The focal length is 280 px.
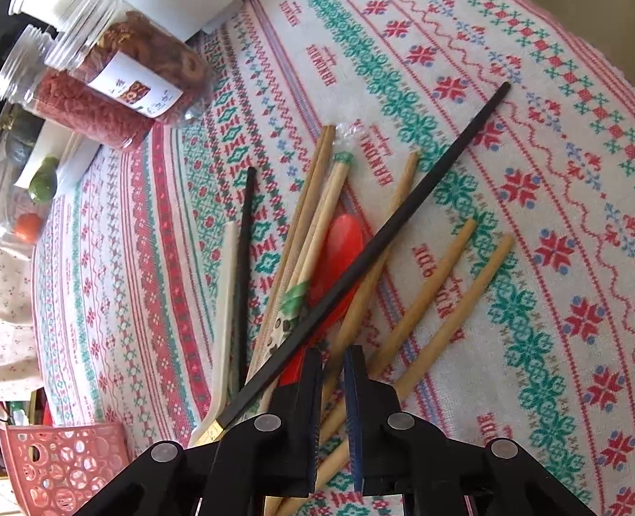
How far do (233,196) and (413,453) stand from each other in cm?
15.8

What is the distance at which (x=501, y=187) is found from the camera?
0.115m

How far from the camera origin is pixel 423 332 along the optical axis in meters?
0.121

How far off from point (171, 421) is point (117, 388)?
72mm

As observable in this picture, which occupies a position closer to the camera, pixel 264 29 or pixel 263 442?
pixel 263 442

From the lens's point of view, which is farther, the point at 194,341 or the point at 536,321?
the point at 194,341

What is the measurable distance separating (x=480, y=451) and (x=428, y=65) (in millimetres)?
164

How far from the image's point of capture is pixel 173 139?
22.2cm

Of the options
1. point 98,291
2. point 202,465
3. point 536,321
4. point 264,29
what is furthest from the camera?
point 98,291

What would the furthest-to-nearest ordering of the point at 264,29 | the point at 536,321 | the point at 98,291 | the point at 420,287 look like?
1. the point at 98,291
2. the point at 264,29
3. the point at 420,287
4. the point at 536,321

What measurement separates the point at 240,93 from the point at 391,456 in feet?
0.705

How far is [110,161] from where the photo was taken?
26.9cm

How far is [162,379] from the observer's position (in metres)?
0.185

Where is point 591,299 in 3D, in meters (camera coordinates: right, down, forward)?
(0.101, 0.015, 0.091)

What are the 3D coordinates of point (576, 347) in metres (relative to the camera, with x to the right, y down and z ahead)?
(0.094, 0.032, 0.090)

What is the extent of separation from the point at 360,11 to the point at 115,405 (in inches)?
13.11

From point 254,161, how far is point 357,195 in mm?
68

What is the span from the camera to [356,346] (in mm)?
115

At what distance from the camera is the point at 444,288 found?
0.395ft

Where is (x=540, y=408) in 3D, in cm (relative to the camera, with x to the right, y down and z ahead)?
(8.2, 5.5, 9.2)

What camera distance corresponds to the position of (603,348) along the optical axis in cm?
8.4

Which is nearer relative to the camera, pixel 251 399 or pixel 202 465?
pixel 202 465

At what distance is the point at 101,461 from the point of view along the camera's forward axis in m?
0.170
